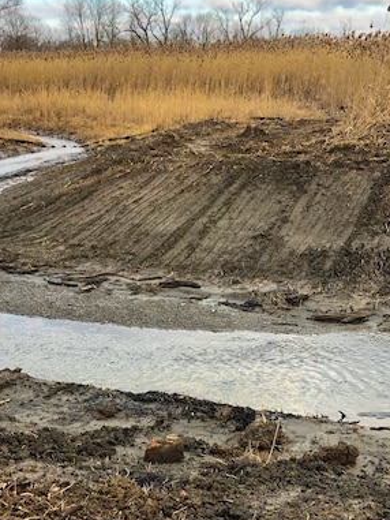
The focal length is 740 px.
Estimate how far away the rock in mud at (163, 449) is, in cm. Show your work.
Opposite edges: (144, 450), (184, 450)
Physical span ≈ 20.6 cm
Span in pixels = 184 − 144 = 40 px
Distance = focal length × physical span ÷ span in pixels = 740 × 20.6 ÷ 40 = 381.1 cm
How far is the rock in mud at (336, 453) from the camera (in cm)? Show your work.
Opposite edges: (305, 455), (357, 461)
Physical span ≈ 27.8 cm
Span in pixels = √((357 − 305)² + (461 − 455)²) = 52 px
Distance = focal length × physical span ÷ span in pixels = 740 × 27.8 ÷ 52 = 395.6 cm
